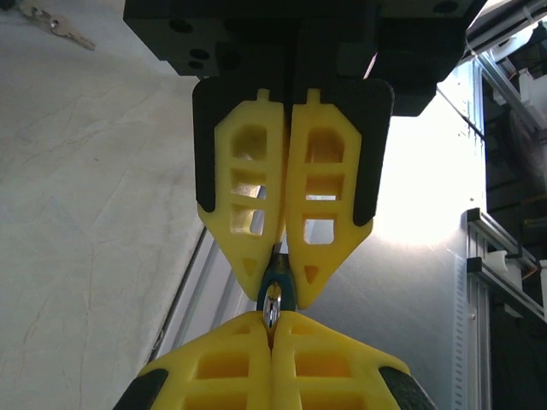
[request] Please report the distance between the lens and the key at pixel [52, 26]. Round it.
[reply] 0.31 metres
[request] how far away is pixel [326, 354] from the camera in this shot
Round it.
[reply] 0.07 metres
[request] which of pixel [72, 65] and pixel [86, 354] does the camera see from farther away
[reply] pixel [72, 65]
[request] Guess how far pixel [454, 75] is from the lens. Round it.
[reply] 0.85 metres
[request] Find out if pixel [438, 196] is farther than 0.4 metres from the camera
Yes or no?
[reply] yes
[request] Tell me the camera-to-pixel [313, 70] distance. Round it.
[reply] 0.09 metres
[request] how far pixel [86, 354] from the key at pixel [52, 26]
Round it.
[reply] 0.29 metres
